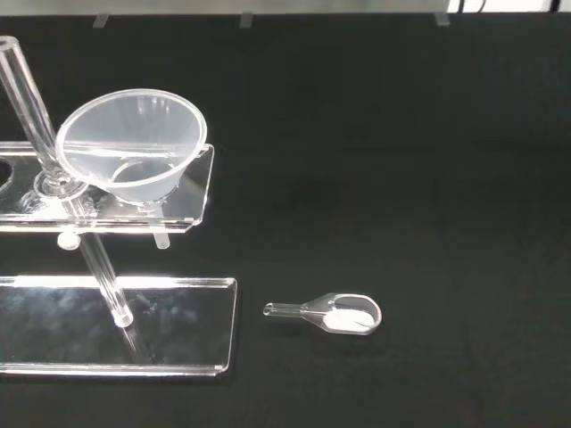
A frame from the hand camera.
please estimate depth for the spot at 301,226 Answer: 0.581 m
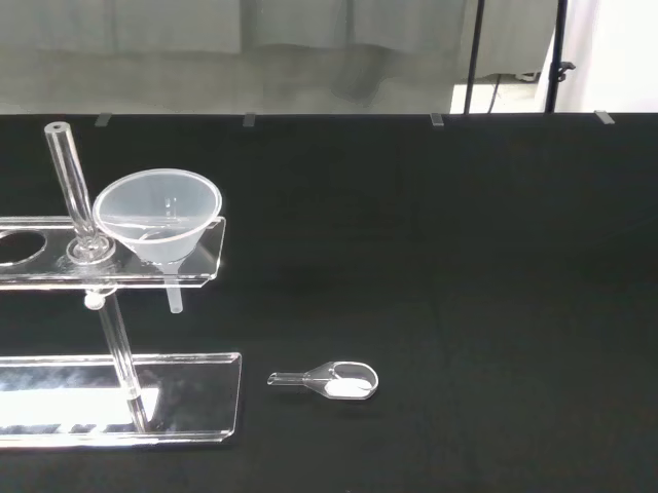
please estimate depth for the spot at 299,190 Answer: 0.879 m
